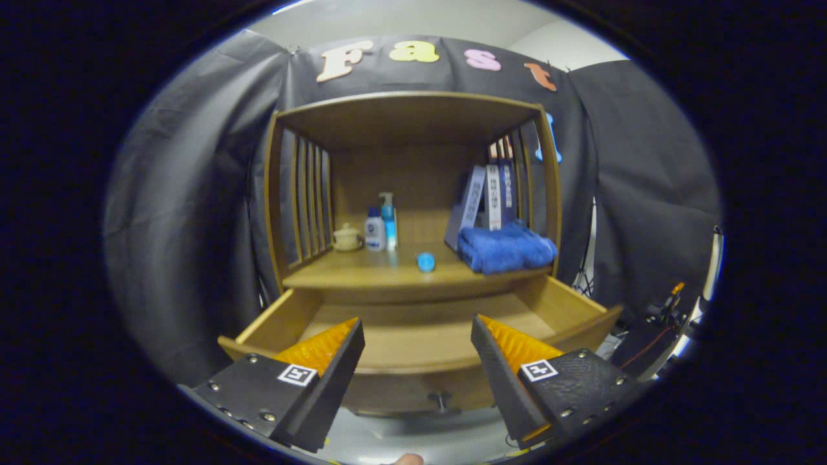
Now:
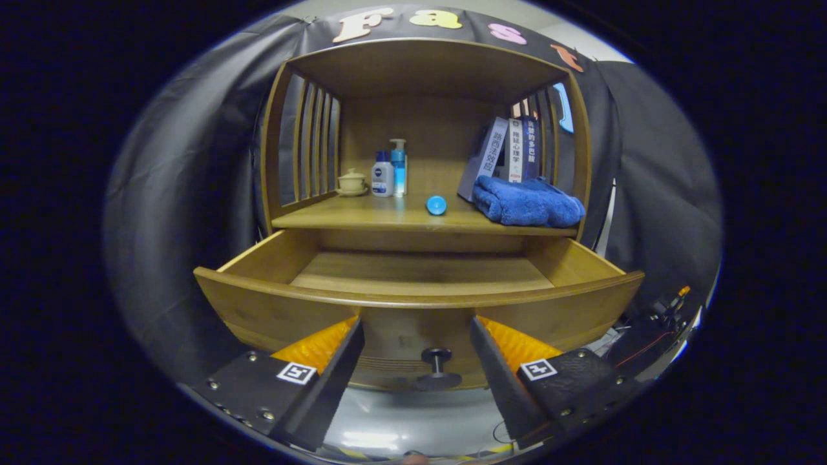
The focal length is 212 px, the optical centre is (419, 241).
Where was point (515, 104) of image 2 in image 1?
[492, 145]
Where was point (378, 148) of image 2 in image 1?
[369, 202]
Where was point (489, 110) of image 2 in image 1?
[468, 154]
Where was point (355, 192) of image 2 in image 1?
[351, 247]
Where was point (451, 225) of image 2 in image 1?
[440, 280]
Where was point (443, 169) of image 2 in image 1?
[429, 218]
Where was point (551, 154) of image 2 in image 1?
[526, 192]
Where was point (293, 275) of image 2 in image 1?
[305, 326]
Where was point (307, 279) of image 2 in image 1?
[315, 329]
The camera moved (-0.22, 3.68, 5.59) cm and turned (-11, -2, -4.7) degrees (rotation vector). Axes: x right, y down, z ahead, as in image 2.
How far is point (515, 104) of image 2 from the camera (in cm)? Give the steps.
Match in image 1: (492, 145)
Lens distortion: too large to triangulate
Depth by eye ≈ 46.8 cm
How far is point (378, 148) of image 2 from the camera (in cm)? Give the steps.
Match in image 1: (369, 202)
Lens distortion: too large to triangulate
Depth by eye ≈ 57.5 cm
